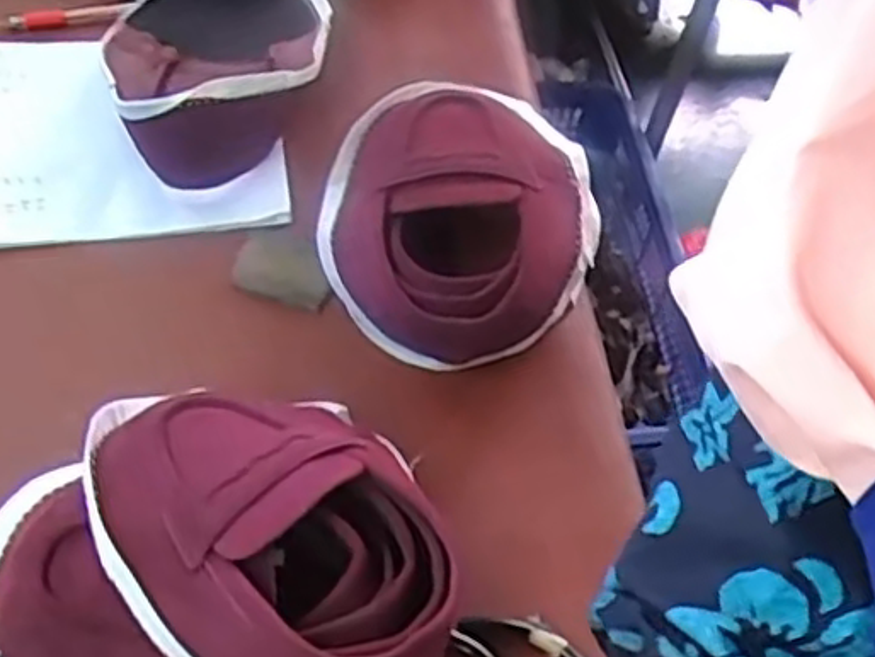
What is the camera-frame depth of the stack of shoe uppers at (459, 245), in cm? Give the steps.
Opposite edges: (450, 83), (450, 372)
Real span parallel to the image plane ≈ 19.9 cm
Span in pixels = 372 - 83 = 289 px
Focal length ≈ 1010 px
Depth = focal length * real span / span in pixels = 1010 * 19.9 / 289 = 69.5 cm
